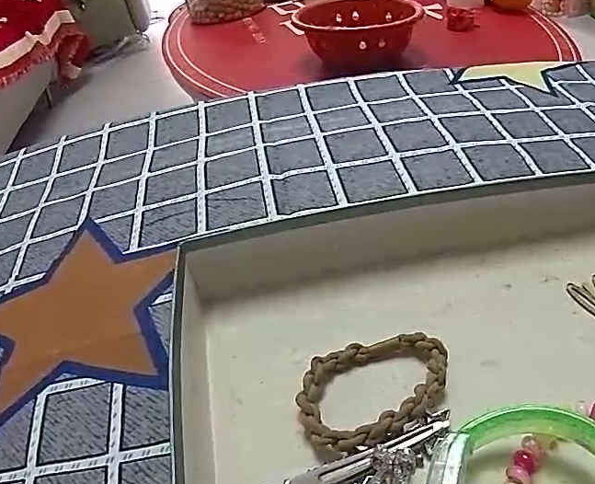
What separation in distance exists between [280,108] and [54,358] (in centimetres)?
25.1

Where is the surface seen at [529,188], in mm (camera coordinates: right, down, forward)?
(107, -28, 250)

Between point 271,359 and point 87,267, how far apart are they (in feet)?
0.44

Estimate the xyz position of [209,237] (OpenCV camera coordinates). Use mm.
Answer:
(-38, -2, 245)

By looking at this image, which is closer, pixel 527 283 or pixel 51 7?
pixel 527 283

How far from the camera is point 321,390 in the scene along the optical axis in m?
0.21

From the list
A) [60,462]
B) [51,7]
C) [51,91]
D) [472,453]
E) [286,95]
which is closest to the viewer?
[472,453]

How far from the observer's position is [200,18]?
1.09 metres

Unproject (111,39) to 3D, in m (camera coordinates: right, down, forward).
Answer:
(-0.801, -0.914, 2.292)

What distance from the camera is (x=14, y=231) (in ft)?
1.15

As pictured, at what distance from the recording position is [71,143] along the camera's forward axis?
0.44 m

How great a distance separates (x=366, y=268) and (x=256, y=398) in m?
0.08

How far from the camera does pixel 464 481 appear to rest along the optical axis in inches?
6.71

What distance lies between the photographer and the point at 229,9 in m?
1.07

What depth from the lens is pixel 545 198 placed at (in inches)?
9.90

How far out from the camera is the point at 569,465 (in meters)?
0.17

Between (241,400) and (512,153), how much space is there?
0.23 m

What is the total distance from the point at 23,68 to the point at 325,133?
1566 mm

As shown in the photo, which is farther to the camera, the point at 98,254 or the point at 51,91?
the point at 51,91

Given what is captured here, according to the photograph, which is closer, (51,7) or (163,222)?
(163,222)

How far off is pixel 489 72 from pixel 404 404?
34.1 centimetres

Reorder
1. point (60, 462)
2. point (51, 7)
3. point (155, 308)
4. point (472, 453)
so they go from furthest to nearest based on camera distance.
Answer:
point (51, 7) > point (155, 308) > point (60, 462) > point (472, 453)

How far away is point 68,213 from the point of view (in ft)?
1.16
